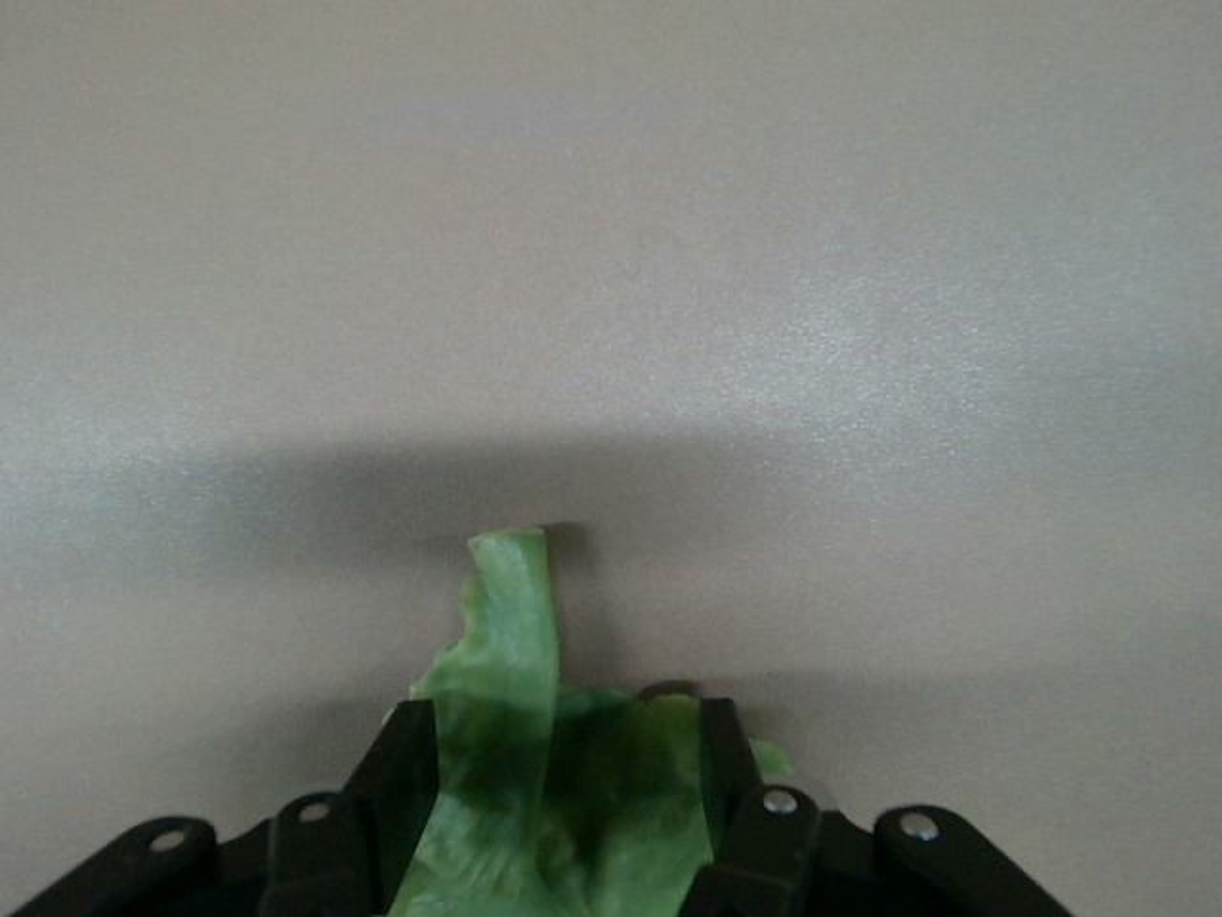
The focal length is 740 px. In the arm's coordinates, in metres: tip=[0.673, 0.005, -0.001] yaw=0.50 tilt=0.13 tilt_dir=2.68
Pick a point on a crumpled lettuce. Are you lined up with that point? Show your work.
Crumpled lettuce: at (506, 633)
Spot straight below the gripper: (566, 730)
Error right in the picture ≈ -0.011 m
Error up in the picture ≈ 0.024 m
Picture right, in the arm's axes = (cos(yaw), sin(yaw)) = (cos(0.50), sin(0.50)) = (0.878, 0.479)
Picture up, in the arm's axes = (-sin(yaw), cos(yaw)) = (-0.479, 0.878)
Move = error right × picture right + error up × picture up = -0.011 × (0.878, 0.479) + 0.024 × (-0.479, 0.878) = (-0.021, 0.016) m
Goal = tip + move = (0.673, 0.005) + (-0.021, 0.016) = (0.652, 0.021) m
Distance to move = √((-0.021)² + 0.016²) = 0.026 m
Lined up (within 0.02 m)? 0.026 ≥ 0.02, so no
